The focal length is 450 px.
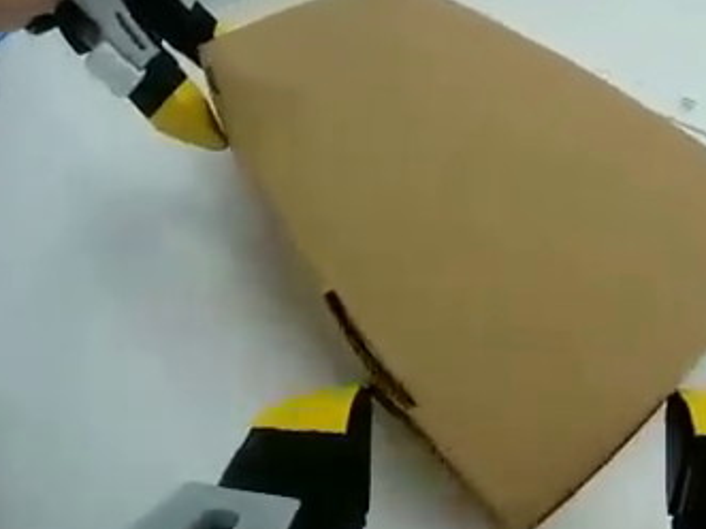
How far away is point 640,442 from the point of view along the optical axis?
0.160 meters

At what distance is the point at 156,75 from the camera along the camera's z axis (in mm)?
204

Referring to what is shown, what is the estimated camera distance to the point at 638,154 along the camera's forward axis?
136 millimetres

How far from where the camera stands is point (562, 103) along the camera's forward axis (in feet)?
0.532

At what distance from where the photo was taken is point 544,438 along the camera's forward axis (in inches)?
3.82

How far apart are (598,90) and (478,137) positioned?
0.062 meters

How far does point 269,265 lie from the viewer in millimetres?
259

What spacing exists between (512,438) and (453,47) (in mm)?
184

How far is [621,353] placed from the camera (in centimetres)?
10.1

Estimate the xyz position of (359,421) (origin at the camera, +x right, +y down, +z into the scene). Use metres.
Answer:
(0.000, 0.037, 0.102)

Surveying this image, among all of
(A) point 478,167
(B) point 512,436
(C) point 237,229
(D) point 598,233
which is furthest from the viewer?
(C) point 237,229

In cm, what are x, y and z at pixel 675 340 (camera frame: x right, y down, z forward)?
(8.3, 2.4, 9.6)

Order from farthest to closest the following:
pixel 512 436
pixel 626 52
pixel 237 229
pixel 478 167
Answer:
pixel 626 52 → pixel 237 229 → pixel 478 167 → pixel 512 436

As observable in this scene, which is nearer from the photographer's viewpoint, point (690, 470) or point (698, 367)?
point (690, 470)

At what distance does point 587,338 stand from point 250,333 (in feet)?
0.570

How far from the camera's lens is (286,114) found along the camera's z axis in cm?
19.8

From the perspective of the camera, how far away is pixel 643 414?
91 millimetres

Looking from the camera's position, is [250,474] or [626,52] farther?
[626,52]

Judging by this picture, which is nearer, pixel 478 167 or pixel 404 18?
pixel 478 167

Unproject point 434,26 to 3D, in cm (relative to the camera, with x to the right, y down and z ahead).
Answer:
(3.8, -12.9, 21.9)

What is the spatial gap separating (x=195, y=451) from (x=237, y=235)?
0.132m

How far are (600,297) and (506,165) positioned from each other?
0.061 metres

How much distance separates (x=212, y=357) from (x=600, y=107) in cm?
22.4
